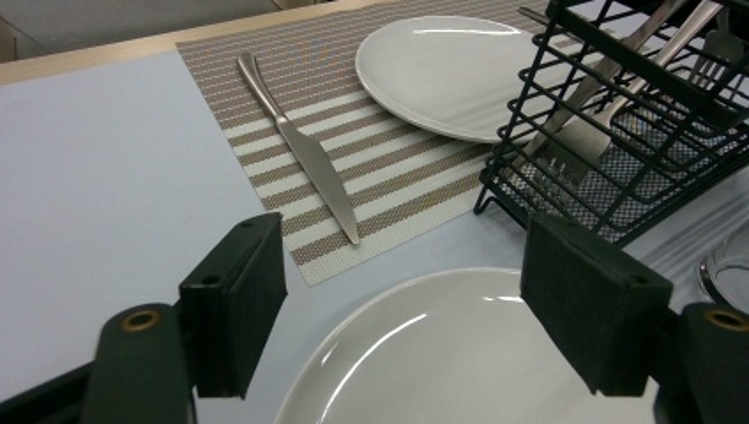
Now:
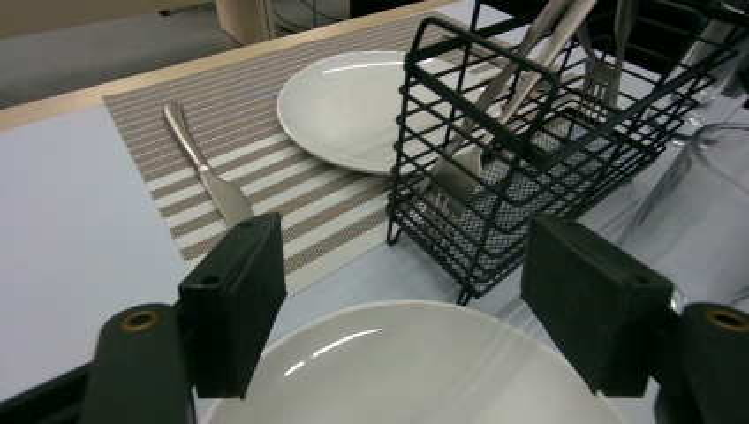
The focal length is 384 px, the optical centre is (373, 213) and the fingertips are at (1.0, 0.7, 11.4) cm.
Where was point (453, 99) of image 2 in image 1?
[608, 49]
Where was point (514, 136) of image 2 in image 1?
[694, 90]
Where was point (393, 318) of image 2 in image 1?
[479, 290]
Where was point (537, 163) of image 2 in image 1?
[717, 122]
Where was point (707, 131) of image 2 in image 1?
out of view
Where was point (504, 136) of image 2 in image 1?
[679, 89]
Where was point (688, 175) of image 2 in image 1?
out of view
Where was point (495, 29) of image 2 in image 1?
out of view
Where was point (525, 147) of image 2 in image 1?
[708, 102]
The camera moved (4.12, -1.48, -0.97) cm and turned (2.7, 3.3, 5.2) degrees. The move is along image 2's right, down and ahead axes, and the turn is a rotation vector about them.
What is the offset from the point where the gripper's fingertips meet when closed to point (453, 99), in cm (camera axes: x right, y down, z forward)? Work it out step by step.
In image 1: (608, 49)
Lens distortion: small
With the camera's turn undone = (608, 49) rotated by (-2.7, -3.3, -5.2) degrees = (560, 56)
Shift in x = 560 - 453 = 107 px
Pixels from centre = 560 - 373 = 187 px
Depth = (focal length * move right - pixels from centre * move ahead) / shift = (384 * 4.12 - 187 * (-0.97)) / 107 = (1582.08 - (-181.39)) / 107 = 1763.47 / 107 = 16.5 cm
Right of the camera = (x - centre x) * depth / focal length = (453 - 373) * 16.5 / 384 = 3.4 cm
Down from the camera = (y - centre y) * depth / focal length = (99 - 213) * 16.5 / 384 = -4.9 cm
From the fingertips = (right, down, depth) - fingertips = (3.4, -4.9, 16.5) - (1.0, 0.7, 11.4) = (2.4, -5.6, 5.1) cm
Would the fingertips close on that exact spot? no
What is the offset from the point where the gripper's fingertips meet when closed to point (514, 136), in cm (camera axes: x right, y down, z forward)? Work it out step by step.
In image 1: (694, 90)
Lens distortion: small
With the camera's turn undone = (694, 90) rotated by (-2.7, -3.3, -5.2) degrees = (643, 89)
Shift in x = 643 - 514 = 129 px
Pixels from centre = 643 - 373 = 270 px
Depth = (focal length * move right - pixels from centre * move ahead) / shift = (384 * 4.12 - 270 * (-0.97)) / 129 = (1582.08 - (-261.9)) / 129 = 1843.98 / 129 = 14.3 cm
Right of the camera = (x - centre x) * depth / focal length = (514 - 373) * 14.3 / 384 = 5.3 cm
Down from the camera = (y - centre y) * depth / focal length = (136 - 213) * 14.3 / 384 = -2.9 cm
From the fingertips = (right, down, depth) - fingertips = (5.3, -2.9, 14.3) - (1.0, 0.7, 11.4) = (4.3, -3.6, 2.9) cm
Would the fingertips close on that exact spot? no
